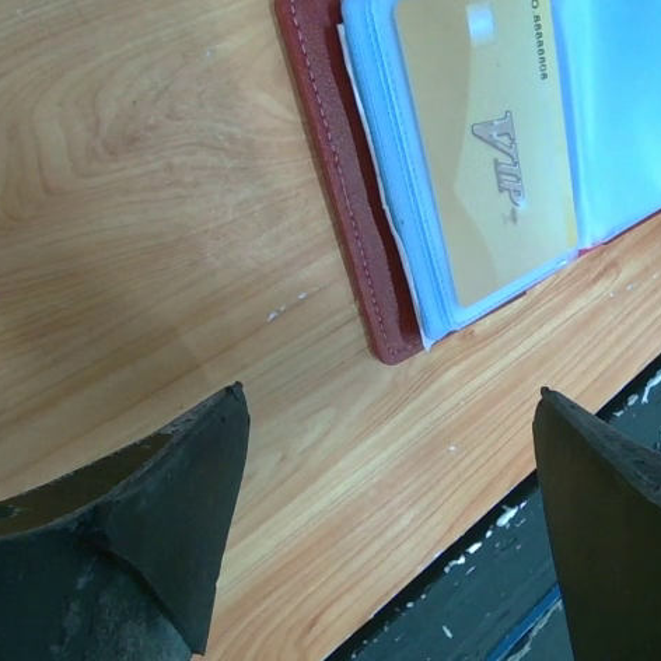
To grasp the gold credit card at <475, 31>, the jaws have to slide right.
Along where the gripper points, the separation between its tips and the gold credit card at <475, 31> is 8.4 centimeters.
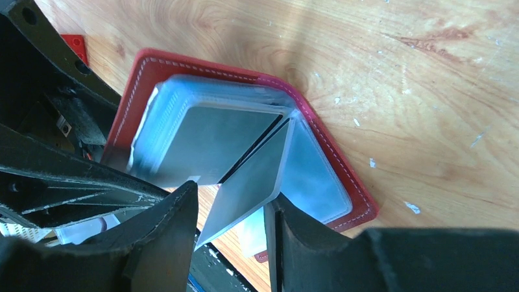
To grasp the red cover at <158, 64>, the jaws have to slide left.
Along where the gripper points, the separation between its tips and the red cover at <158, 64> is 1.7 centimeters.
